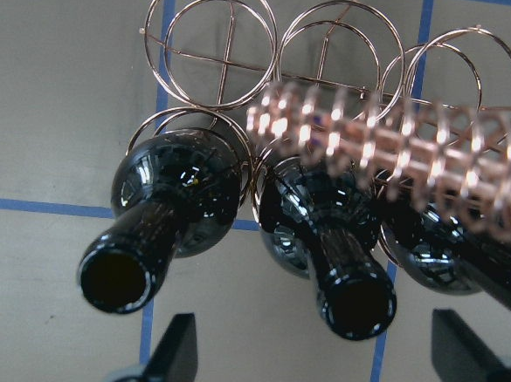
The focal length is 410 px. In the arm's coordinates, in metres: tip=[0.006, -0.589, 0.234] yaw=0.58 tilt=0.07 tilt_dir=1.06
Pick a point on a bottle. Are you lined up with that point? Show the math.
Bottle: pixel (176, 194)
Going straight down, the gripper lands at: (296, 268)
Gap right in the image ≈ -0.058 m
Gap up in the image ≈ 0.048 m
Image right, in the arm's axes = (cos(yaw), sin(yaw)) = (cos(0.58), sin(0.58)) = (0.836, 0.548)
Image up, in the arm's axes = (-sin(yaw), cos(yaw)) = (-0.548, 0.836)
Move = gap right * image right + gap up * image up = -0.058 * (0.836, 0.548) + 0.048 * (-0.548, 0.836) = (-0.075, 0.008) m
Goal = tip + move = (0.006, -0.589) + (-0.075, 0.008) = (-0.069, -0.581) m
Length of the move = sqrt((-0.075)^2 + 0.008^2) = 0.075 m
Lined up (within 0.02 m)? 0.075 >= 0.02, so no
